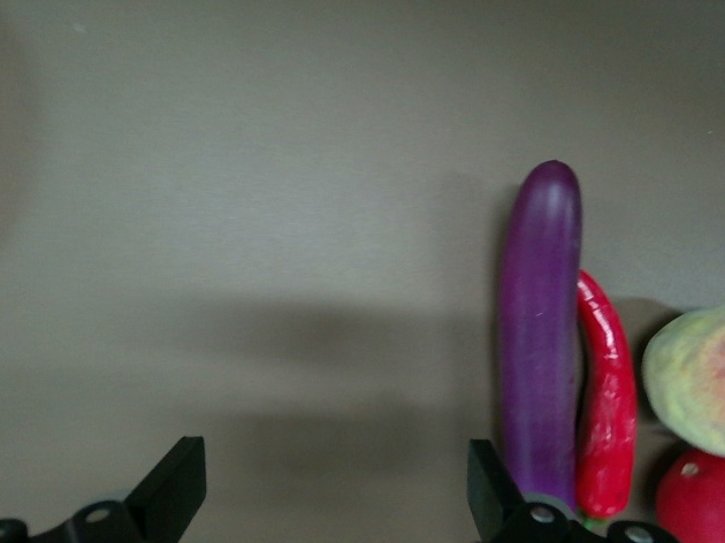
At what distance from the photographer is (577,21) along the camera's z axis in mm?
265

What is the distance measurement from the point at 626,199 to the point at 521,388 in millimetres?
135

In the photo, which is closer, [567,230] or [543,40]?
[567,230]

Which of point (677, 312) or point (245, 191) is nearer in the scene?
point (245, 191)

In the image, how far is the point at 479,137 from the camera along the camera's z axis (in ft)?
0.851

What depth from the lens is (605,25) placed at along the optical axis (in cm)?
26.6

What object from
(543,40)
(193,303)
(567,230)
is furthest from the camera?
(543,40)

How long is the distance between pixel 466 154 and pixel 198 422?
21.3 cm

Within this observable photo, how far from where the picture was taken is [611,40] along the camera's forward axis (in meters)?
0.267

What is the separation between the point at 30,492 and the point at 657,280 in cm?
37.6

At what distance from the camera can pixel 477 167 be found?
0.851 ft

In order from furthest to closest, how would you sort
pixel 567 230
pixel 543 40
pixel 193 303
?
pixel 543 40 → pixel 193 303 → pixel 567 230

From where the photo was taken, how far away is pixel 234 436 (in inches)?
9.61

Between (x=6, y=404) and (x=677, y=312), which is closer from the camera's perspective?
(x=6, y=404)

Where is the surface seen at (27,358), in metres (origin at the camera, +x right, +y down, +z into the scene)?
(-0.177, 0.046, 0.234)

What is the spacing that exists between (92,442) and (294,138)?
7.76 inches

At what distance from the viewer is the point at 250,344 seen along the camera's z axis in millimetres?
246

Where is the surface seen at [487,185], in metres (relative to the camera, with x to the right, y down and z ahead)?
(0.073, -0.050, 0.260)

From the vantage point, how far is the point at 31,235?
9.25 inches

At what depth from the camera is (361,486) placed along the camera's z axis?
252mm

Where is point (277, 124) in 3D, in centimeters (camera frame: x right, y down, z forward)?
(-4.7, -8.1, 24.8)

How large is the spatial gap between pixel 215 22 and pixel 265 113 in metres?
0.056

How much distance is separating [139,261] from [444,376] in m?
0.181
